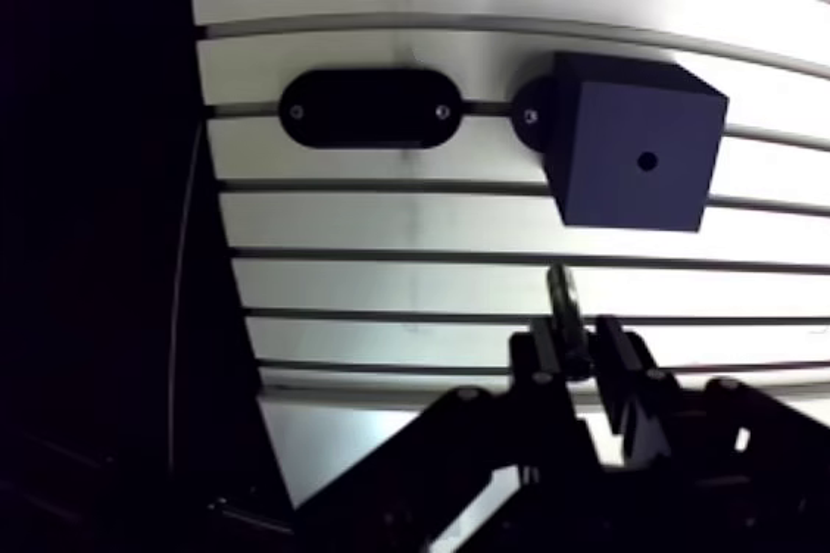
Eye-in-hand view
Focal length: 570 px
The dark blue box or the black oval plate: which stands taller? dark blue box
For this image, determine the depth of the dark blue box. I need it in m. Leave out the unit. 0.252
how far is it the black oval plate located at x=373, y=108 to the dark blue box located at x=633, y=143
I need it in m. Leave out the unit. 0.140
